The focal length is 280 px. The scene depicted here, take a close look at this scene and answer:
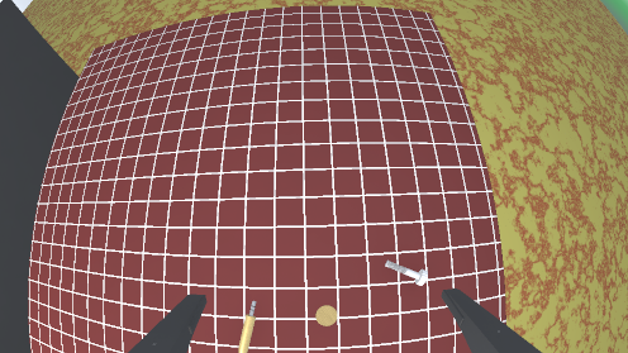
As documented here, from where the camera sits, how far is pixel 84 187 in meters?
0.27

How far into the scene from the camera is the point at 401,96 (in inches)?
11.87

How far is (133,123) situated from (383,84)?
0.31 meters

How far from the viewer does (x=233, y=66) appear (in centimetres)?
32.2

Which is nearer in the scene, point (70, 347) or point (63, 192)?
point (70, 347)

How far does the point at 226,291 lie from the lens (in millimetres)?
227

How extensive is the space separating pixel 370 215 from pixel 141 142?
10.73 inches

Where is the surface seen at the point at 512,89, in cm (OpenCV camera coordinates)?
(97.6, -44.7, 108.6)

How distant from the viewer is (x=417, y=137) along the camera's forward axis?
28.2 centimetres

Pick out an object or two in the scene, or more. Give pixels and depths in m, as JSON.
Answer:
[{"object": "coin", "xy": [326, 315], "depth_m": 0.218}, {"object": "bolt", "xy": [409, 272], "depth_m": 0.222}, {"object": "plug", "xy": [247, 332], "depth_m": 0.206}]

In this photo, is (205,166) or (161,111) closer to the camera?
(205,166)

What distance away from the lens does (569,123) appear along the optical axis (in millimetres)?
1028

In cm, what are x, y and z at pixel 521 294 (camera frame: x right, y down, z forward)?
(76.3, 41.6, 75.2)

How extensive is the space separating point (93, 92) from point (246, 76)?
0.26 metres

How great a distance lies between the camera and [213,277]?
23.2cm

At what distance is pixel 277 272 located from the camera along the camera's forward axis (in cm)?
23.4

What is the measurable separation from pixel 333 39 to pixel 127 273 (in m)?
0.37

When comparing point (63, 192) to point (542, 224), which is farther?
point (542, 224)
